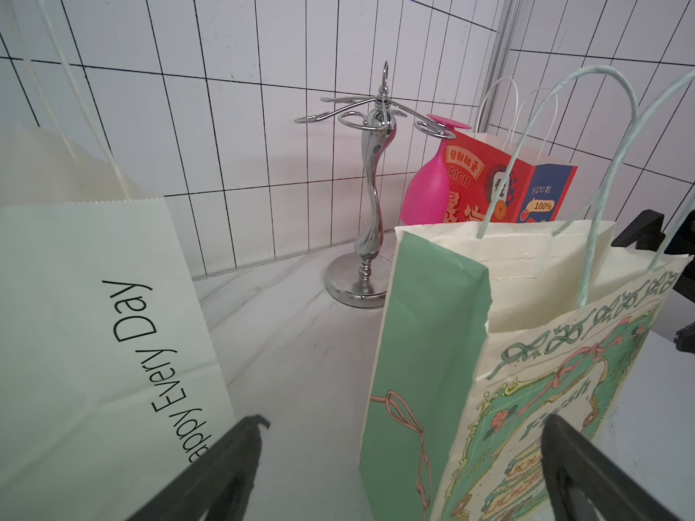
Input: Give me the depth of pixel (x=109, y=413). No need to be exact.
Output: 8 in
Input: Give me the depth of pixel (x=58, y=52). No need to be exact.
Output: 15 in
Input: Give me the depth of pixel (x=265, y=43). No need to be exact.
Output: 18 in
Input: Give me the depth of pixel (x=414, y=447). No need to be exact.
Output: 7 in
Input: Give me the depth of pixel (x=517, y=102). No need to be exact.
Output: 27 in
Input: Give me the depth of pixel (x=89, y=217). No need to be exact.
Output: 6 in
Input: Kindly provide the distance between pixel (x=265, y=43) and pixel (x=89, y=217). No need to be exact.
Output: 17 in
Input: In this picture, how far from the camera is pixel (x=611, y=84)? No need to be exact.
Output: 20 in
